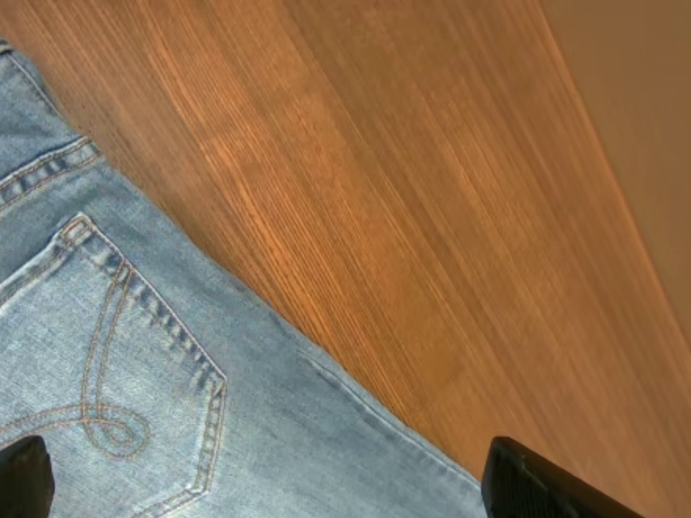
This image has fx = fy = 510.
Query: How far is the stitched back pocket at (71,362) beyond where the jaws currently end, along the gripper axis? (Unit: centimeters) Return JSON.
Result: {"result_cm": 14.6}
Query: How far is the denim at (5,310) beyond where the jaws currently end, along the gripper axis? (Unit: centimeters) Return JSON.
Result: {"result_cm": 14.8}
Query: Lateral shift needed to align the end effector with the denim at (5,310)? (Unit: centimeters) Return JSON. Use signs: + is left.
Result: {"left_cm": 13.2}
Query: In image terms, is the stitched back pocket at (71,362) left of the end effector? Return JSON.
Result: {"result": true}
